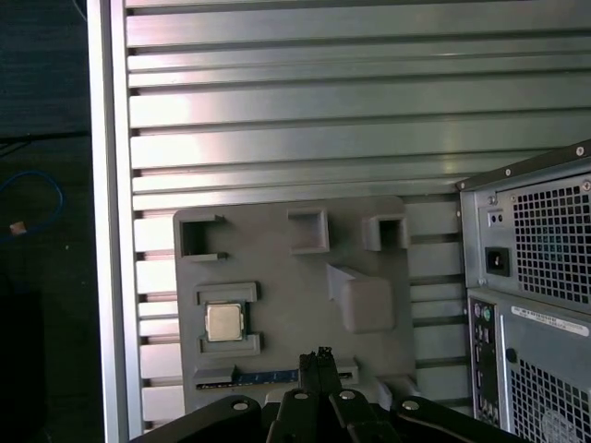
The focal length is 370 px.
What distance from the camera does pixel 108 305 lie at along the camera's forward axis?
1.127 ft

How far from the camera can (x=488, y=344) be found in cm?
31.0

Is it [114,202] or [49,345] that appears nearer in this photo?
[114,202]

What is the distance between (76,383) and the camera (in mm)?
1166

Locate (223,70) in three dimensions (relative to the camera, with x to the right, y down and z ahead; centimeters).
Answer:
(-7.1, -15.2, 35.5)

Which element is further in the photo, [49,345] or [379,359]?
[49,345]

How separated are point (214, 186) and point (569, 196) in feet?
0.920

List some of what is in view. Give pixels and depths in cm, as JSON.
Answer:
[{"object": "memory stick", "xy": [268, 377], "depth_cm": 32.9}, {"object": "grey tray", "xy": [277, 278], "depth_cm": 34.2}, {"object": "cpu", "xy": [223, 321], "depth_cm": 32.6}]

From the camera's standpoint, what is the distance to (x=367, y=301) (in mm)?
204

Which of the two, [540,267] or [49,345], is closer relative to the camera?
[540,267]

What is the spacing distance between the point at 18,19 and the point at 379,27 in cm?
143.3

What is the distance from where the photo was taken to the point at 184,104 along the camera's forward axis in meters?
0.353

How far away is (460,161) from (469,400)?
0.232 meters

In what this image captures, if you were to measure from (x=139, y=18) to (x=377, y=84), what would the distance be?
0.242m

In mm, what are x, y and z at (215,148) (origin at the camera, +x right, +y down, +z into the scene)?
(-77, -75, 352)

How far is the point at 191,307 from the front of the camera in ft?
1.109

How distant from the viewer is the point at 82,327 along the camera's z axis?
1174 mm

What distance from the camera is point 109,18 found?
1.170 feet
